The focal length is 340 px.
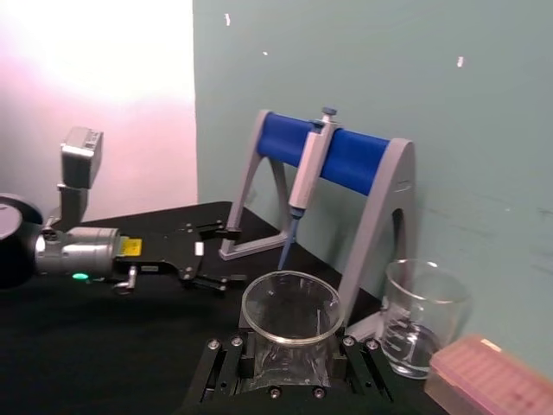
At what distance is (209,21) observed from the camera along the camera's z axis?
904mm

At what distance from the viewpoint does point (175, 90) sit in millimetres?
1021

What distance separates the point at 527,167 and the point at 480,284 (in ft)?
0.49

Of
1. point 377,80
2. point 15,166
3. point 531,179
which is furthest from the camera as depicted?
point 15,166

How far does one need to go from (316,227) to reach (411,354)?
308mm

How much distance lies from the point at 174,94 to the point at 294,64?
0.51m

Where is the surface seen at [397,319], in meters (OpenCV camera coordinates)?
(0.143, 0.130, 0.393)

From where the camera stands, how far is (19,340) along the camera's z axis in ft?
1.38

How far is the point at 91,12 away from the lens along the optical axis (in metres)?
0.85

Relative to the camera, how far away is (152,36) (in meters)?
0.94

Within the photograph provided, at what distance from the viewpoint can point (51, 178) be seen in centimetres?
95.0

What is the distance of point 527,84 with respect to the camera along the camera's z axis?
0.34 meters

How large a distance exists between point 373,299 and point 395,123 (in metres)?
0.28

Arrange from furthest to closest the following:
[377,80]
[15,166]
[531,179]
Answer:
1. [15,166]
2. [377,80]
3. [531,179]

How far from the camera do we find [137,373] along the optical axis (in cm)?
38.4

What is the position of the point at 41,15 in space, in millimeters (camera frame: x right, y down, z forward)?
(-556, -458, 805)

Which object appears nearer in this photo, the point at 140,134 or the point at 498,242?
the point at 498,242

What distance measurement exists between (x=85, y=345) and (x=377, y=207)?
1.283 ft

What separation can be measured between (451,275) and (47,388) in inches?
18.68

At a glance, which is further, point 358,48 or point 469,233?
point 358,48

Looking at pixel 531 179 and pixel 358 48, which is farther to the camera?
pixel 358 48

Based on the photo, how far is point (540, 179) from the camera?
345mm

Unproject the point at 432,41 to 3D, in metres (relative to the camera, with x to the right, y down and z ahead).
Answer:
(0.195, -0.204, 0.415)
